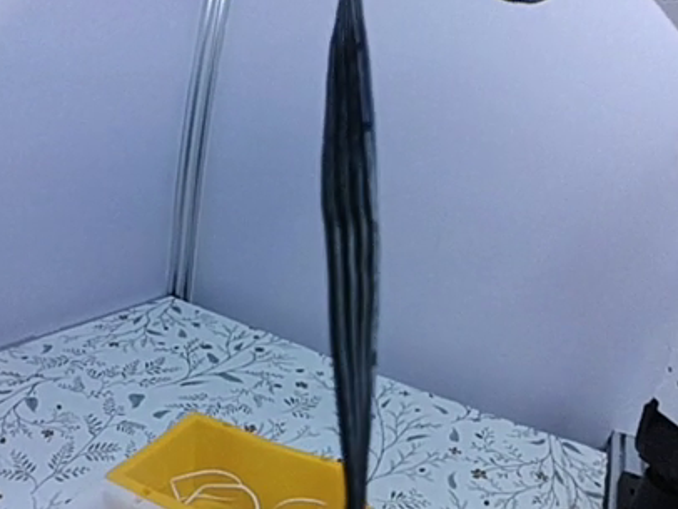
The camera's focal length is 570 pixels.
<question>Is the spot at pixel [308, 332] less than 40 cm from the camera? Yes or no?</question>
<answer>No</answer>
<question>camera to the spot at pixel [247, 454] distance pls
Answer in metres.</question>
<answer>About 0.433 m</answer>
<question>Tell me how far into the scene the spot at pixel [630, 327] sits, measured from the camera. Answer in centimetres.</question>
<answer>About 66.4 cm</answer>
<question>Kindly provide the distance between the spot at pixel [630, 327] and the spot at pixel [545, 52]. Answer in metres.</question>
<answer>About 0.369 m</answer>
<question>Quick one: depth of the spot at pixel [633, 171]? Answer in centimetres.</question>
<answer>About 63.7 cm</answer>
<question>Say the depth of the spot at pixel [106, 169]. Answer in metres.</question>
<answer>About 0.768 m</answer>
